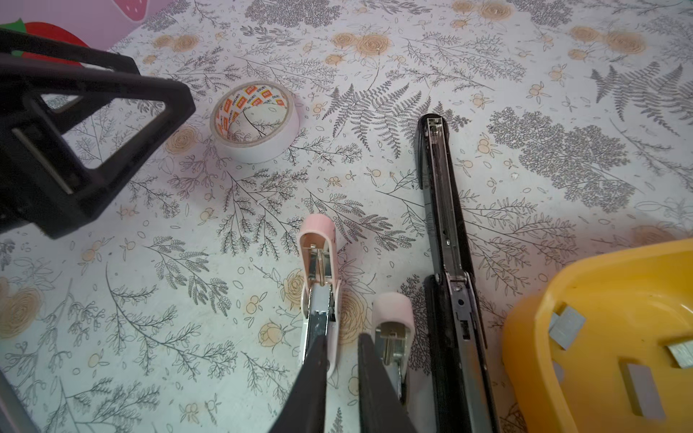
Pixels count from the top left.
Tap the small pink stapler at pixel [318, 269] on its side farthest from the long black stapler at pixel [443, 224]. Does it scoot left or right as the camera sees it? right
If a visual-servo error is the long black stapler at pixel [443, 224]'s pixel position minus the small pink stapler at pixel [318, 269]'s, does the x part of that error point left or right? right
